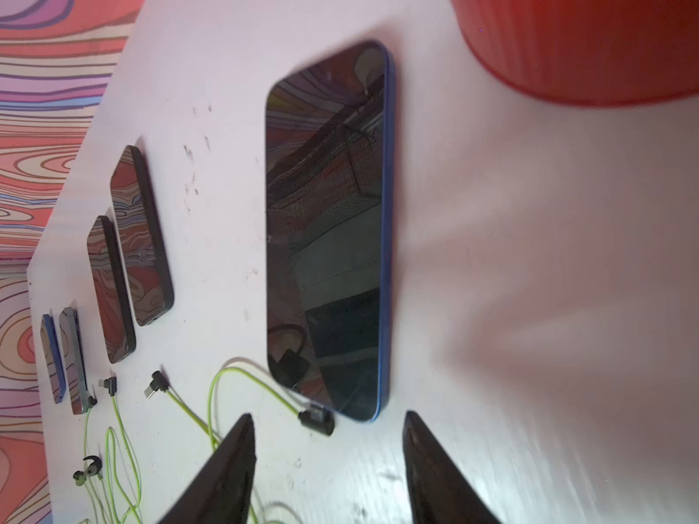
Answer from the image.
What's the horizontal offset of the angled black plug @ (316, 420) from the tool tip in this view?

Left: 0.8 centimetres

From fingertips to the blue-rimmed phone @ (324, 236), what's the distance?

7.9 centimetres

How far must you still advance to be level with the angled black plug @ (316, 420)?

4.1 centimetres

